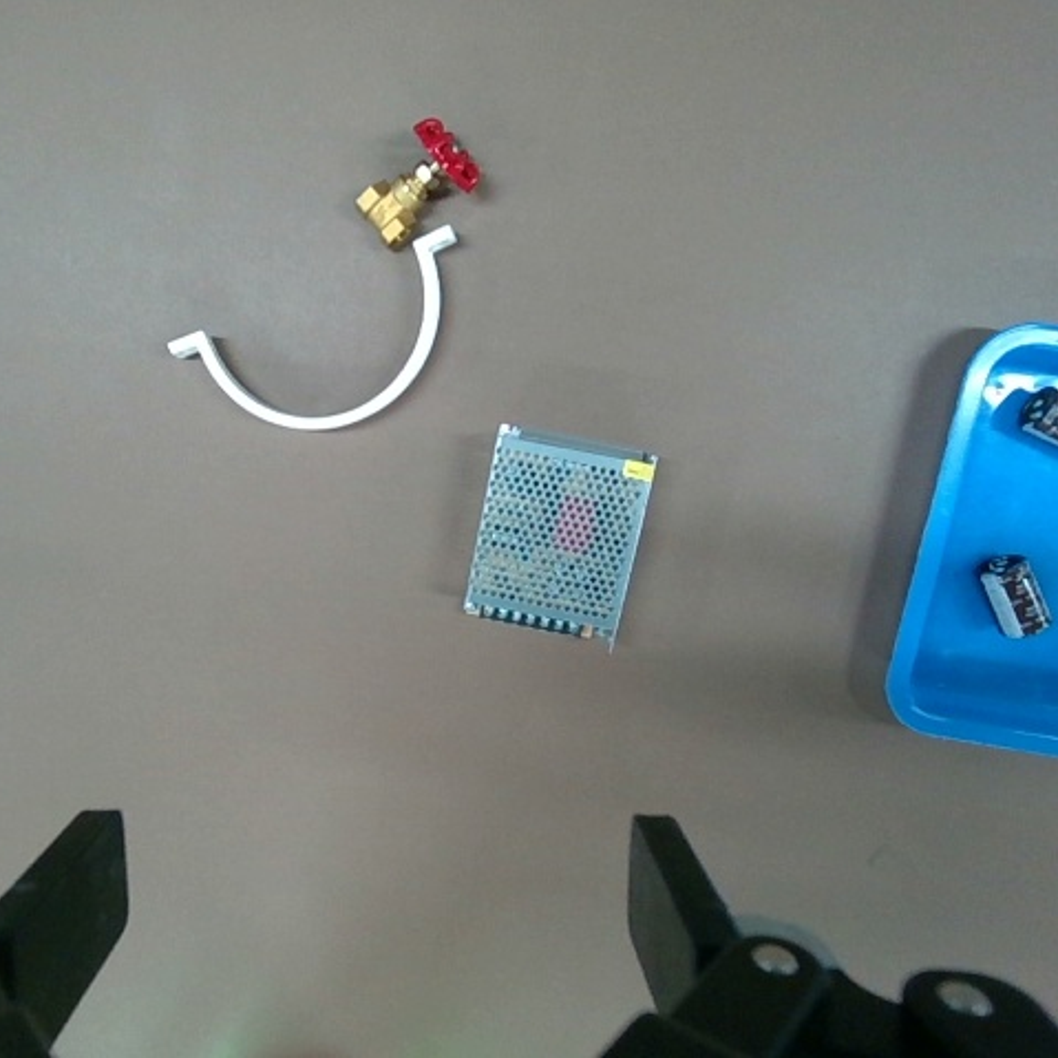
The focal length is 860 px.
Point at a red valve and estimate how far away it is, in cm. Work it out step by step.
Pixel: (436, 140)
Opposite edges: (421, 122), (476, 186)
Size in the image = √((476 - 421)² + (186 - 122)²) = 84 px
Real size ≈ 4.8 cm
Depth = focal length · real size / size in the image = 860 · 4.8 / 84 = 49.1 cm
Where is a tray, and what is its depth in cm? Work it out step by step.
Pixel: (1050, 692)
Opposite edges: (1008, 330), (1008, 747)
Size in the image = 747 - 330 = 417 px
Real size ≈ 26.4 cm
Depth = focal length · real size / size in the image = 860 · 26.4 / 417 = 54.4 cm
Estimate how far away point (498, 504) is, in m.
0.543
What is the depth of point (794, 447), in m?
0.558
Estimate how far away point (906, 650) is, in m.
0.543
